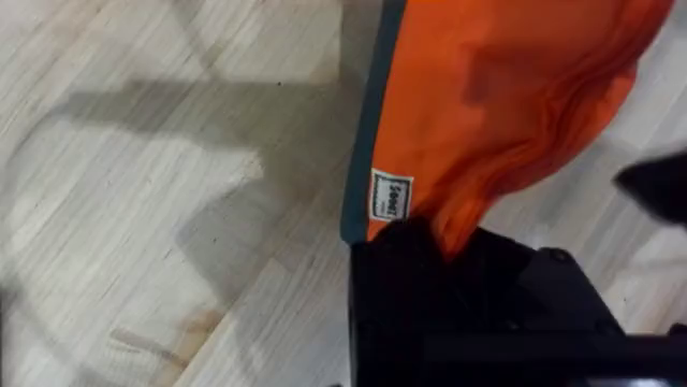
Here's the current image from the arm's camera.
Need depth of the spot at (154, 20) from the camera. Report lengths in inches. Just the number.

8.2

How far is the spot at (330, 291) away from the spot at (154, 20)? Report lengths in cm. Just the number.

18.3

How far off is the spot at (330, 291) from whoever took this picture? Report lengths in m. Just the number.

0.247

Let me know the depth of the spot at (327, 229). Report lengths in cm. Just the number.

24.3

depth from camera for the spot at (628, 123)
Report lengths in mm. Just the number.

301

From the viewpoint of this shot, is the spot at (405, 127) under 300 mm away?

Yes.

